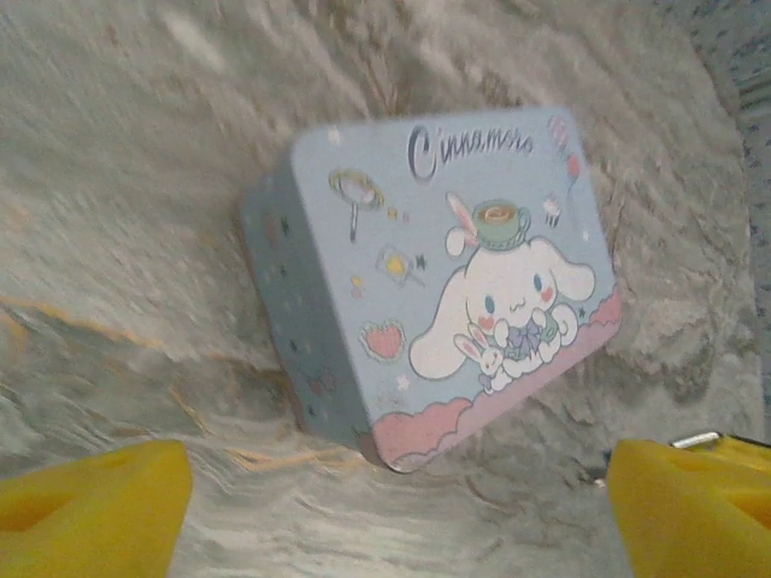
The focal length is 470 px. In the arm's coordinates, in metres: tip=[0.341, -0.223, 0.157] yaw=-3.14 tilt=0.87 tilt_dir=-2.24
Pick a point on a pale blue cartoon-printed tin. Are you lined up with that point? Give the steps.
Pale blue cartoon-printed tin: at (429, 259)
Where the gripper would land if lowered vertically: (210, 421)
Offset right in the image ~ 0.058 m
Offset up in the image ~ 0.064 m
Image right, in the arm's axes = (cos(yaw), sin(yaw)) = (cos(-3.14), sin(-3.14)) = (-1.000, -0.002)
Image up, in the arm's axes = (-sin(yaw), cos(yaw)) = (0.002, -1.000)
Move = offset right * image right + offset up * image up = 0.058 * (-1.000, -0.002) + 0.064 * (0.002, -1.000) = (-0.058, -0.064) m
New position = tip + move = (0.341, -0.223) + (-0.058, -0.064) = (0.283, -0.287) m
Length of the move = sqrt((-0.058)**2 + (-0.064)**2) = 0.086 m
Lined up (within 0.02 m)? 0.086 >= 0.02, so no
